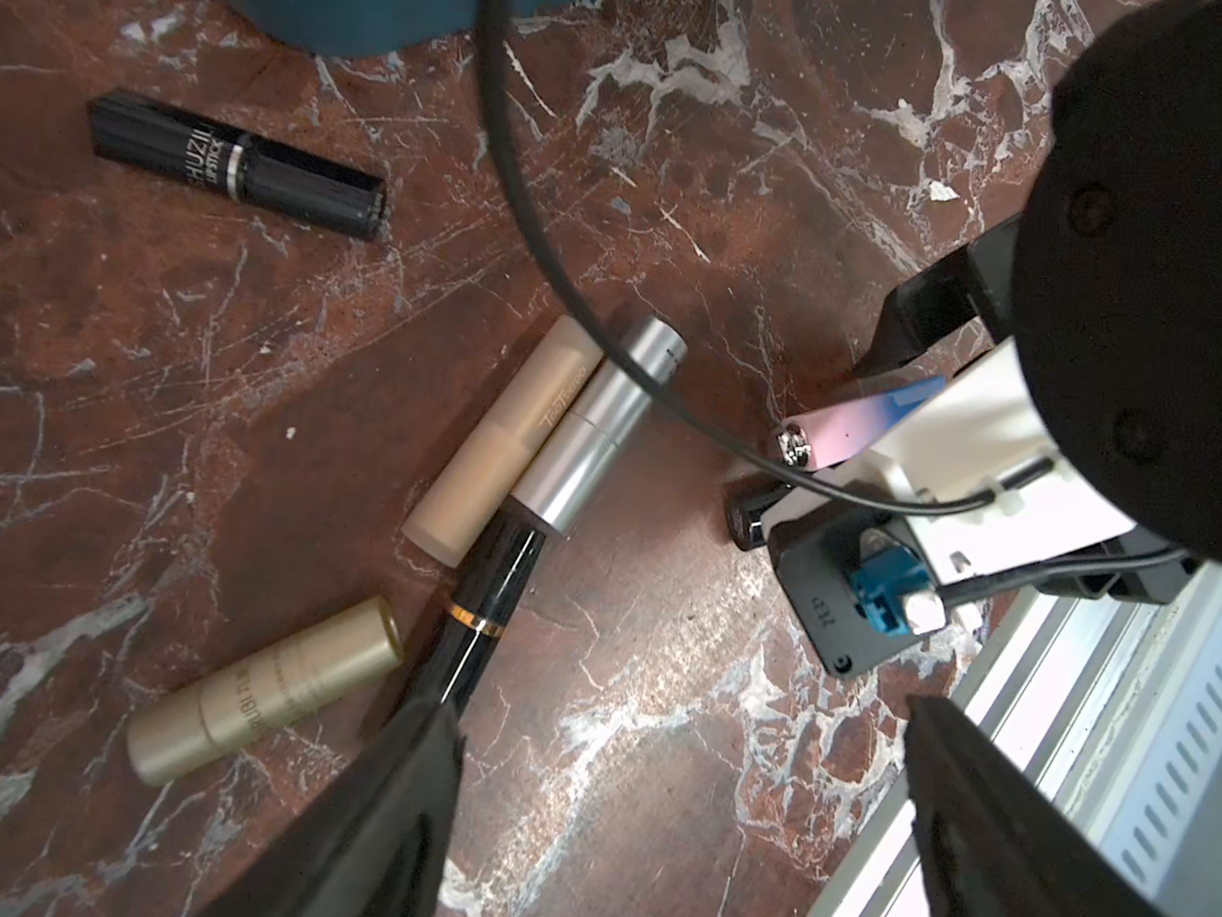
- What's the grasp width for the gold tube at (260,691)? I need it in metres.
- 0.021 m
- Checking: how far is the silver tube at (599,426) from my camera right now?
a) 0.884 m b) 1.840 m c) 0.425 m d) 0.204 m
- d
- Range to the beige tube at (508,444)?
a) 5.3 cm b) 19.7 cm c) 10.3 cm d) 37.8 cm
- b
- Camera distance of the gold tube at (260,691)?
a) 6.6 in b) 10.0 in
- a
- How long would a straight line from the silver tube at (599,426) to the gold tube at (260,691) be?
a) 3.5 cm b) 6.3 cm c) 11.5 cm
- c
